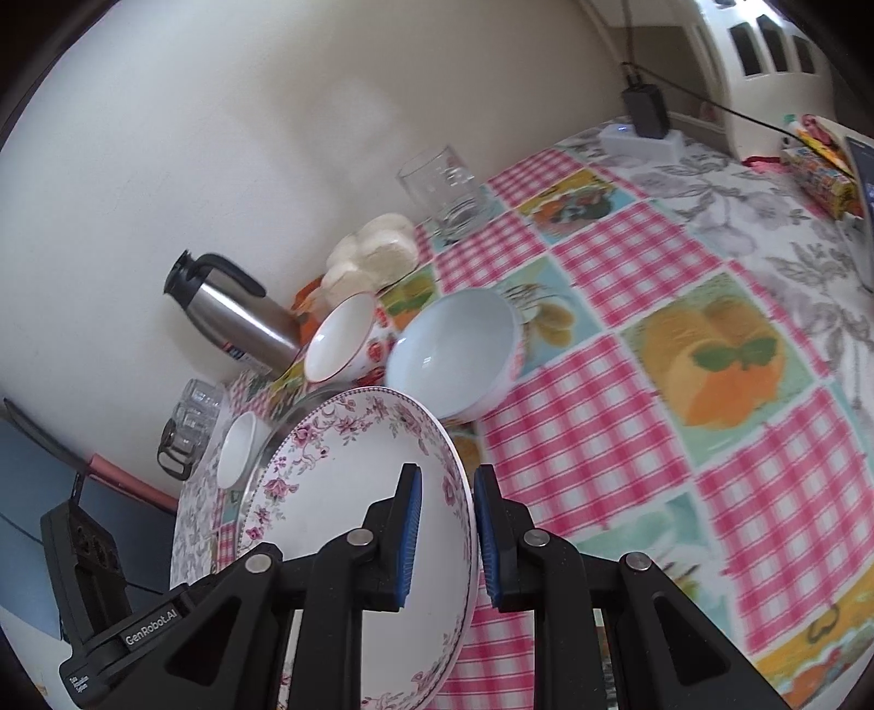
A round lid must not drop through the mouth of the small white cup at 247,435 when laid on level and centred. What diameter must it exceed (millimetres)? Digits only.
107
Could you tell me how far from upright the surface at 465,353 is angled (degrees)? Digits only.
79
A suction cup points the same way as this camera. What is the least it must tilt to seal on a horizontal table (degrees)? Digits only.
50
